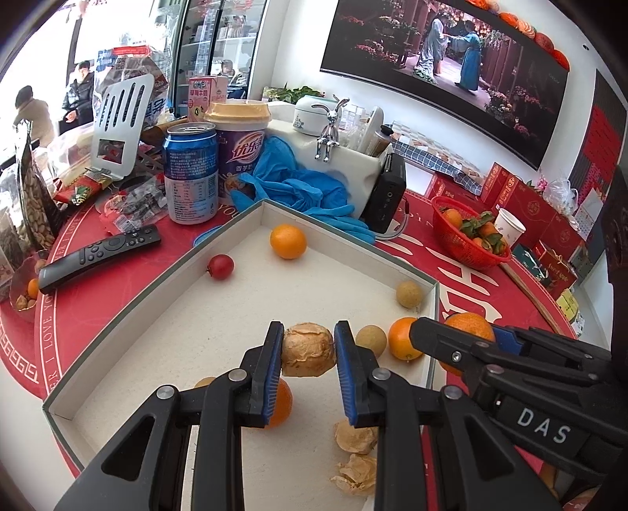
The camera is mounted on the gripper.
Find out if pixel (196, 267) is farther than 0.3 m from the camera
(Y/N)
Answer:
N
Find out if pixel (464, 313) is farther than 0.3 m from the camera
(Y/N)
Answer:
N
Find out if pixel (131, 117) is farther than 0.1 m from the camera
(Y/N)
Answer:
Y
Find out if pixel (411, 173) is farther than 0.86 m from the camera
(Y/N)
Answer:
Y
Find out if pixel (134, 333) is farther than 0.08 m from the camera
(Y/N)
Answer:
Y
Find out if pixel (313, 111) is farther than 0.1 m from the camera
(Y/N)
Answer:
Y
